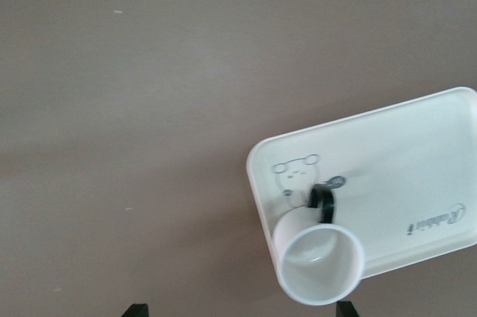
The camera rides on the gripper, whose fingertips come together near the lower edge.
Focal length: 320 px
the cup located at 320,264 lateral offset relative to the gripper (millimeters; positive means left)	-85
approach-axis distance from the jaw tips to the cup located at 320,264 (millimeters)	256
